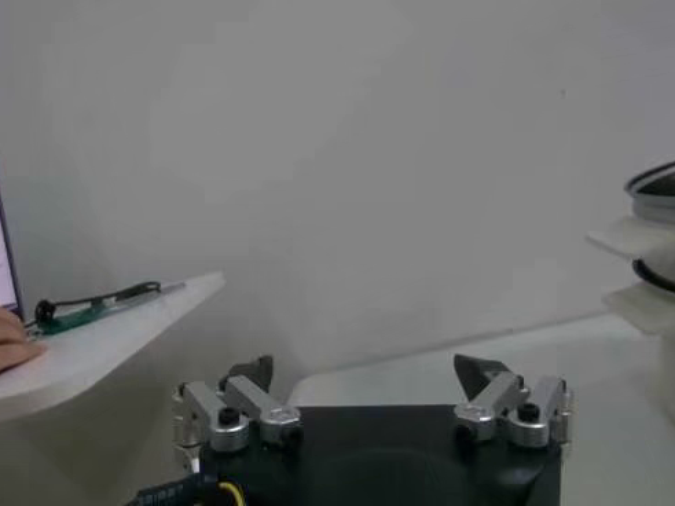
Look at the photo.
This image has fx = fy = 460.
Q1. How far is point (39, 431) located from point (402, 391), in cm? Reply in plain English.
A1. roughly 68.5 centimeters

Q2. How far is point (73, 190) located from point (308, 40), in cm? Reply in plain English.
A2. roughly 43.6 centimeters

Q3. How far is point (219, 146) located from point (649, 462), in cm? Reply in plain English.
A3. roughly 62.9 centimeters

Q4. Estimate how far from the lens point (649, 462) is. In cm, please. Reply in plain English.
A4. Depth: 36.5 centimeters.

